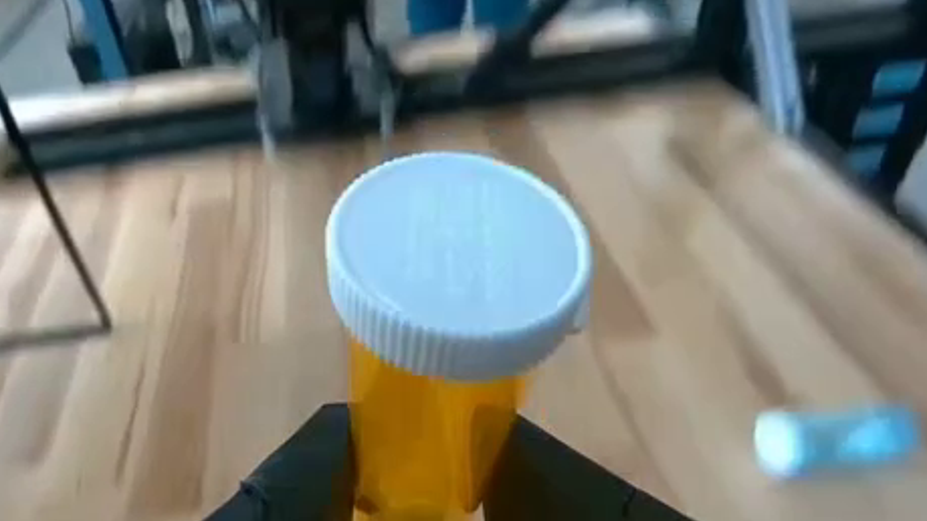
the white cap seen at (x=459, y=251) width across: 2.7 cm.
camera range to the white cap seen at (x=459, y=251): 6.8 cm.
